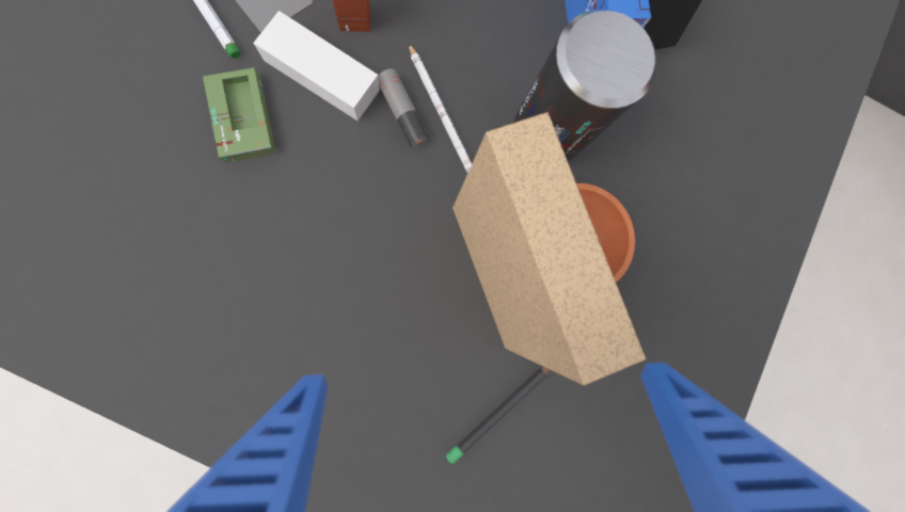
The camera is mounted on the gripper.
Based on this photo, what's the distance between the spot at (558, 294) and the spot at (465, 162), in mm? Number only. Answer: 198
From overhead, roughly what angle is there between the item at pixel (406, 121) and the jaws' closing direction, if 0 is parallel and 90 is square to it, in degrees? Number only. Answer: 65
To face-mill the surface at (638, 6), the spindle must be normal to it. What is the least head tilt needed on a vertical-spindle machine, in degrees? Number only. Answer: 0
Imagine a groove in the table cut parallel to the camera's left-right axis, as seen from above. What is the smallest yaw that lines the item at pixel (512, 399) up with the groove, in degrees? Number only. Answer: 40
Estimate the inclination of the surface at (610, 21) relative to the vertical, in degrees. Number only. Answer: 90
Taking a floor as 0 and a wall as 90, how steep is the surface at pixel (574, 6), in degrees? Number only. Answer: 90
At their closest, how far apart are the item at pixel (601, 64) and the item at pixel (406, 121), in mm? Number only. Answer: 76
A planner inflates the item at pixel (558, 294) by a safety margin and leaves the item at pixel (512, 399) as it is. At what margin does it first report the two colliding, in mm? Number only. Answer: 23
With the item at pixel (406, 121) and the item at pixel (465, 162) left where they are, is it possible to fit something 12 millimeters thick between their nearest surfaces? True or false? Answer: True.
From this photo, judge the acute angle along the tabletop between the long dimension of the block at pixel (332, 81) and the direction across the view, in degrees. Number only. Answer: 32
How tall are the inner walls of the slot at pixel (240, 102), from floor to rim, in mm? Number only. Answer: 9
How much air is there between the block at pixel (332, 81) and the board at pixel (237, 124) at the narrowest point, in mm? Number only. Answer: 13
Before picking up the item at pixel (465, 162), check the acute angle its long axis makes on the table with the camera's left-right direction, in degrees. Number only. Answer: 64
